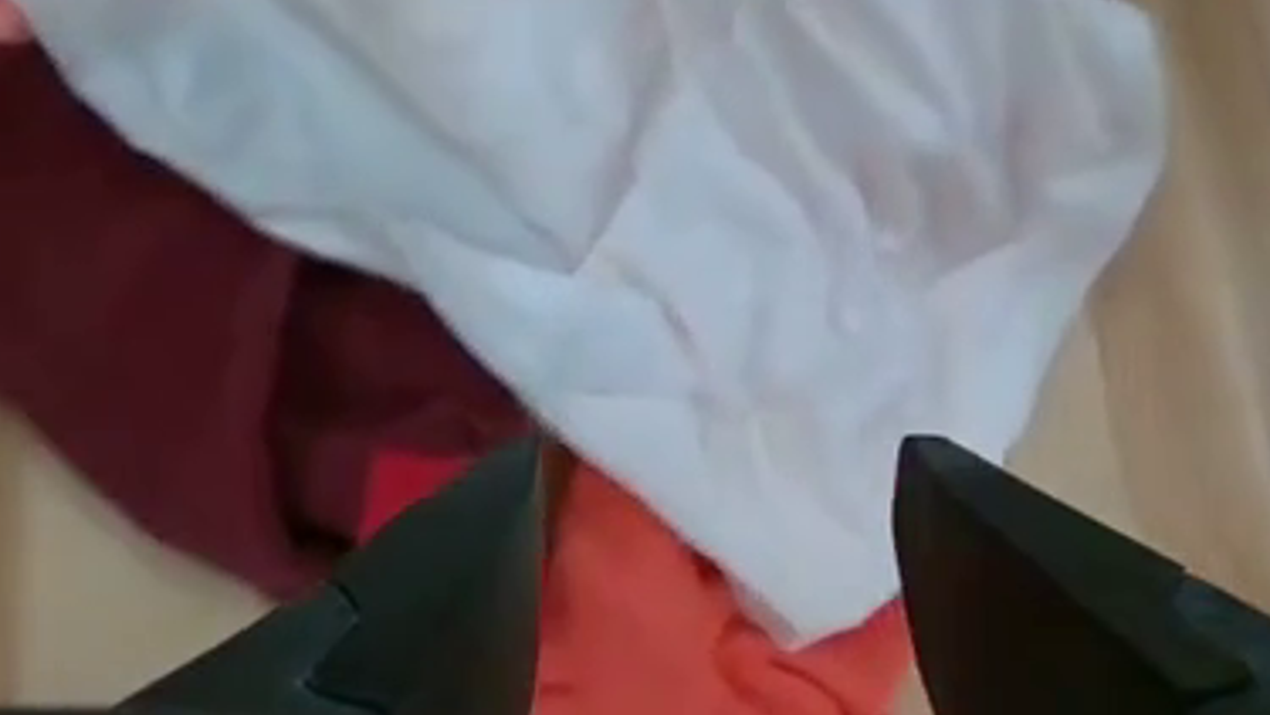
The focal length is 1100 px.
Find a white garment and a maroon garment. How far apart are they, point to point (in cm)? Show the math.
White garment: at (726, 123), depth ≈ 19.9 cm
Maroon garment: at (208, 360), depth ≈ 16.2 cm
Gap in the image plane ≈ 9.0 cm
Depth gap = 19.9 - 16.2 = 3.7 cm
Distance = √(gap in the image plane² + depth gap²) = √(9.0² + 3.7²) = 9.7 cm
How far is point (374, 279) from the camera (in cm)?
17.8
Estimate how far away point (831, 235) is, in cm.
20.2
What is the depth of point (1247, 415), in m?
0.25
